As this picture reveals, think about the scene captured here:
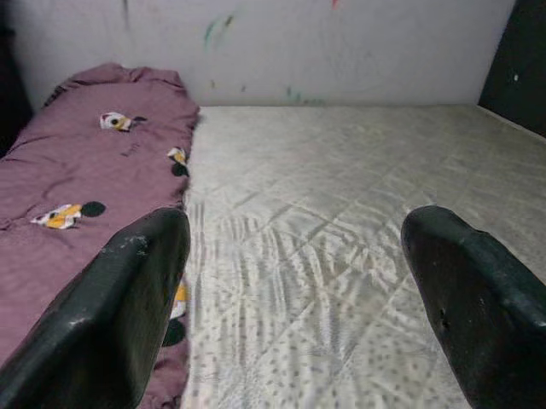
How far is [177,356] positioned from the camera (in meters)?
0.46

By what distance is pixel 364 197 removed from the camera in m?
0.84

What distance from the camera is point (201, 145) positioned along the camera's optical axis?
1.05m

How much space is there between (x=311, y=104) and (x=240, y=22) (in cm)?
41.7

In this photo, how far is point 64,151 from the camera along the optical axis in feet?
3.00

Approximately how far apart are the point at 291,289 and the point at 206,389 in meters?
0.21

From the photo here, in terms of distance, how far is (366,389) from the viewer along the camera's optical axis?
449mm

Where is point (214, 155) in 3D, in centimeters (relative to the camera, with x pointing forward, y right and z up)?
(100.1, -17.6, 14.3)

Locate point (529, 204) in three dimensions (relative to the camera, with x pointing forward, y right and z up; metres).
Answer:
(0.852, 0.631, 0.002)

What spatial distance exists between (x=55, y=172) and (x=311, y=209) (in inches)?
24.79

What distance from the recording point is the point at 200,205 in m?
0.78

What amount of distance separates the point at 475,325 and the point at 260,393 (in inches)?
17.18

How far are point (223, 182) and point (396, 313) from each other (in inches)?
20.08

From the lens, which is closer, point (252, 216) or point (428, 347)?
point (428, 347)

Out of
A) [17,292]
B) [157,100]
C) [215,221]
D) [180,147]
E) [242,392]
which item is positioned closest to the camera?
[242,392]

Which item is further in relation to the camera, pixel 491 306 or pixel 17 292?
pixel 17 292

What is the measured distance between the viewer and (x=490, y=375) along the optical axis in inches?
2.56

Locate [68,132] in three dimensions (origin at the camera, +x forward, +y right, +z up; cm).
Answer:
(99.3, -59.8, 21.0)

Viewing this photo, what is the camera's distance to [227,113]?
1291 millimetres

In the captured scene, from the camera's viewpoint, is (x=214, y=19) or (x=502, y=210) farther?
(x=214, y=19)

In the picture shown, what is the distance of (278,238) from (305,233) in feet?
0.20

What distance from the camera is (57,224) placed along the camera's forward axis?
2.204ft

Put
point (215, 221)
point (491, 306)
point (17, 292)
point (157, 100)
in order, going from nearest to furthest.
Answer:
point (491, 306)
point (17, 292)
point (215, 221)
point (157, 100)
